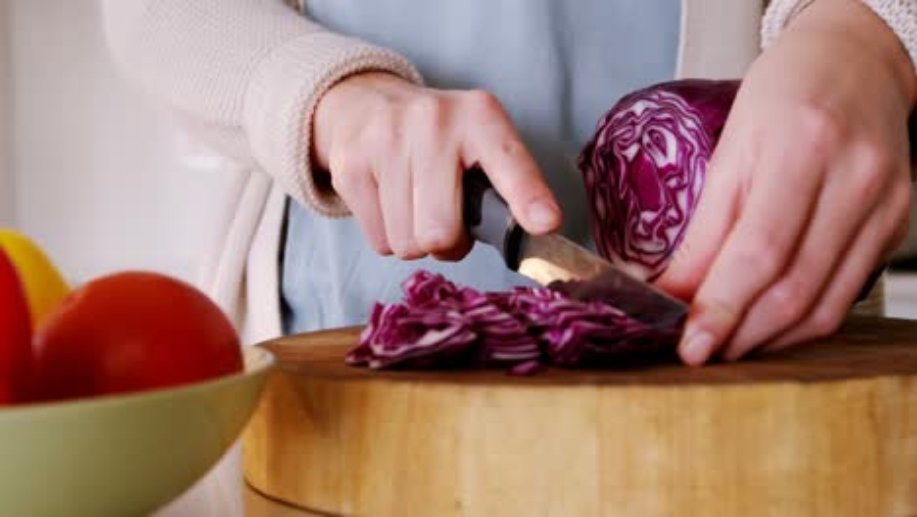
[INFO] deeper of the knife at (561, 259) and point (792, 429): The knife at (561, 259).
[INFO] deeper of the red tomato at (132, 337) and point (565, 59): Point (565, 59).
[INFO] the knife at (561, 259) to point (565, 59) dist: 337 millimetres.
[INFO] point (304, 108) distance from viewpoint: 1172 millimetres.
